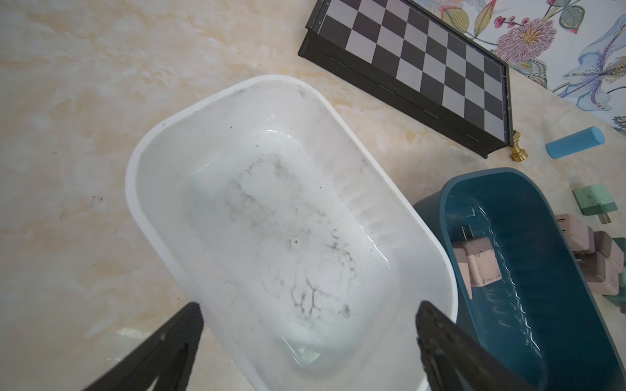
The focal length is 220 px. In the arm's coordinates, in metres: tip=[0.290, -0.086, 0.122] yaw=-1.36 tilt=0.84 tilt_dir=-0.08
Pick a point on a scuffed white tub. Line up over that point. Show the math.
Scuffed white tub: pixel (272, 215)
Spot straight below the gripper: (273, 291)
Offset right in the image ≈ -0.004 m
Offset up in the image ≈ 0.065 m
Image right, in the arm's axes = (cos(yaw), sin(yaw)) = (cos(-1.36), sin(-1.36)) = (0.209, -0.978)
Image up, in the arm's axes = (-sin(yaw), cos(yaw)) = (0.978, 0.209)
Move = offset right × image right + offset up × image up = -0.004 × (0.209, -0.978) + 0.065 × (0.978, 0.209) = (0.063, 0.017) m
Target = tip + move = (0.290, -0.086) + (0.063, 0.017) = (0.353, -0.069) m
Distance to move = √(0.063² + 0.017²) = 0.065 m
Lined up before moving (within 0.02 m)? 0.065 ≥ 0.02, so no
